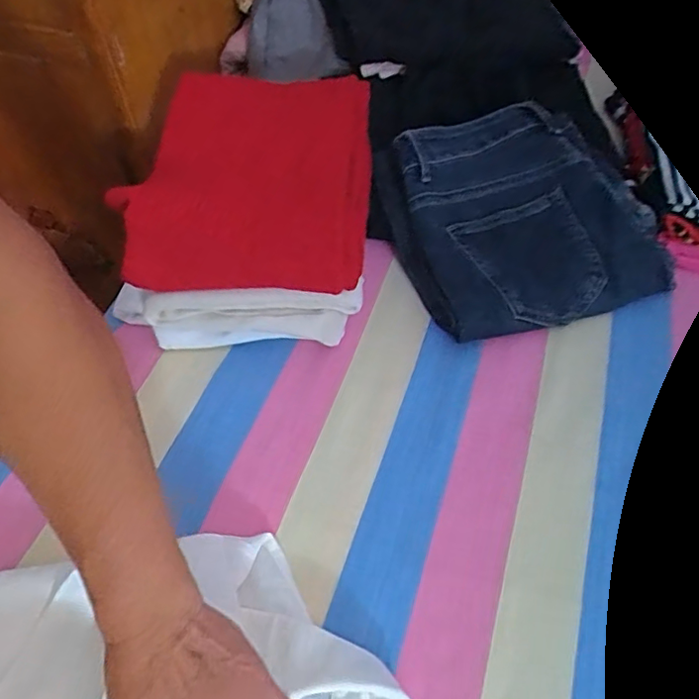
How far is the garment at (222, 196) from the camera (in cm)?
52.0
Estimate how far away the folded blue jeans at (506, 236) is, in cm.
58.1
